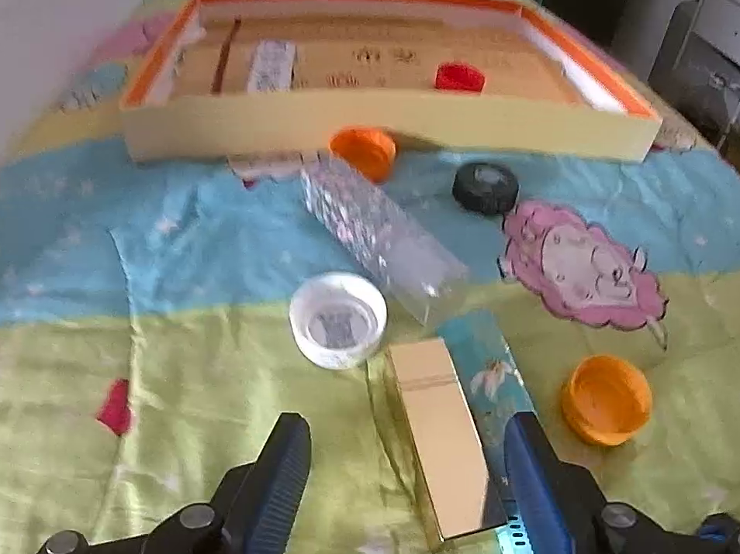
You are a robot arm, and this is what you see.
Moving the red cap at pixel column 461, row 76 only sideways to close the gap with the larger orange cap at pixel column 605, row 398, does it go right or left? Right.
If a spotlight crossed the photo starting at the right edge, would it light the teal tube at pixel column 488, row 371 after or before lighting the centre? Before.
An instruction says 'move ___ from the white cap at pixel column 337, row 318 to reach the teal tube at pixel column 488, row 371' in the camera's view. Which word would make it wrong, right or left? Left.
